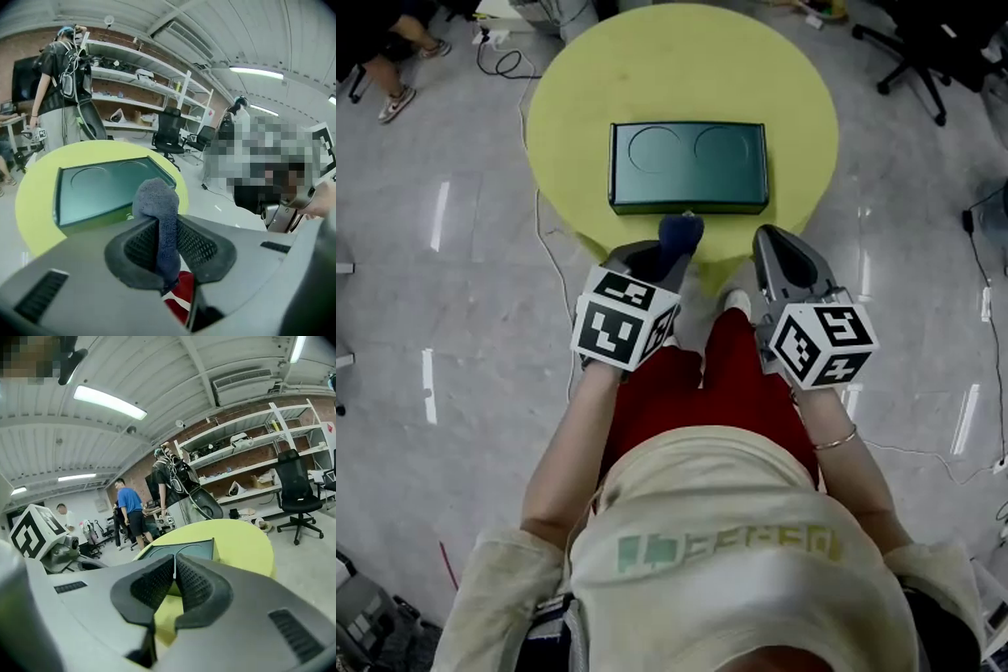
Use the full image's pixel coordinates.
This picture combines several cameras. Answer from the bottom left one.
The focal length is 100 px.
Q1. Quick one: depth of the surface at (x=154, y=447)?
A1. 2.87 m

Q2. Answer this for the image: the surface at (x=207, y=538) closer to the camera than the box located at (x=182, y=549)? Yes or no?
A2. no

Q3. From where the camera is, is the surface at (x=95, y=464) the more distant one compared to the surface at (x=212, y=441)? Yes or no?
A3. yes

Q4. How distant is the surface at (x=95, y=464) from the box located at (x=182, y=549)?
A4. 4.19 m

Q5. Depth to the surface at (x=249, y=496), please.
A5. 1.90 m

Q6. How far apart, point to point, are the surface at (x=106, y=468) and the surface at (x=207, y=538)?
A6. 4.56 m

